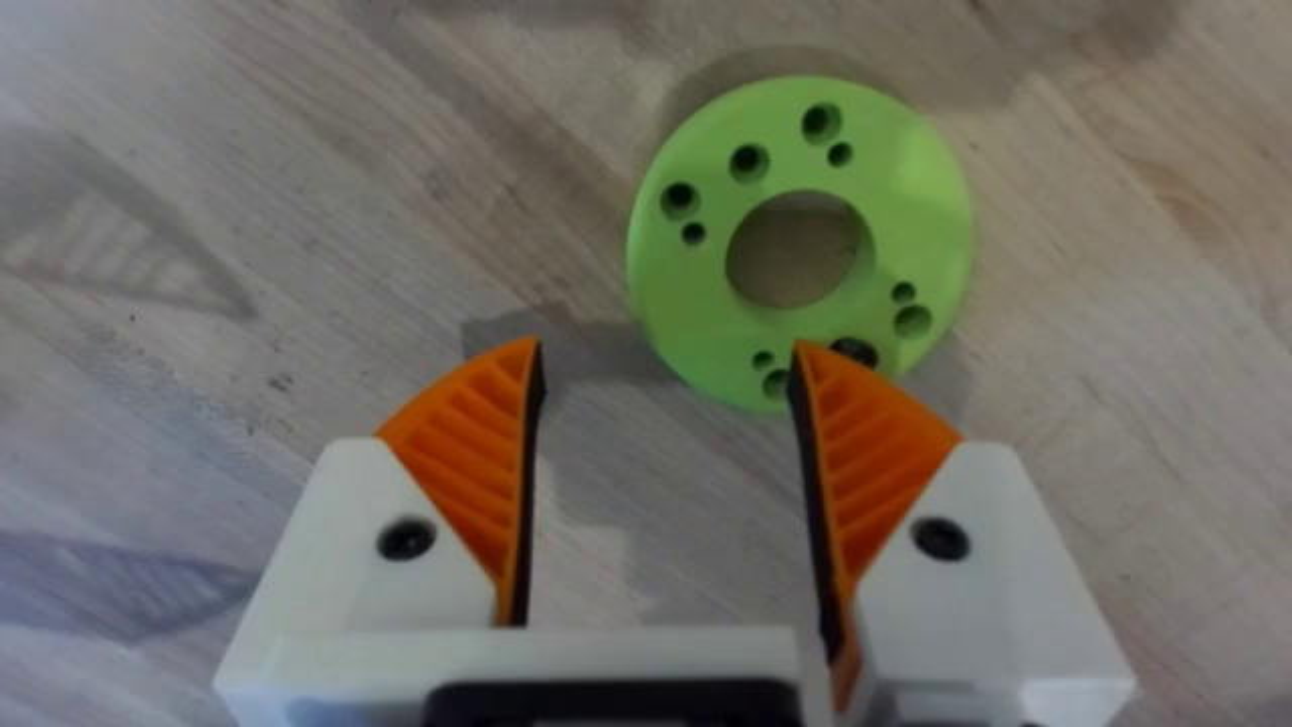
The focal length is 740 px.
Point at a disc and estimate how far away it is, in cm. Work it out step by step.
Location: (804, 132)
Endpoints: (631, 287), (966, 187)
Span in pixels = sqrt((966 - 631)^2 + (287 - 187)^2) = 350 px
Real span: about 8.9 cm
Depth = focal length * real span / span in pixels = 740 * 8.9 / 350 = 18.8 cm
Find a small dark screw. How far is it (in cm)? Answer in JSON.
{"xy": [939, 536], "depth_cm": 11.8}
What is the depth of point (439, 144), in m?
0.202
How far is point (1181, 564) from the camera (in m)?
0.253
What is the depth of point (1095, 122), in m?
0.198
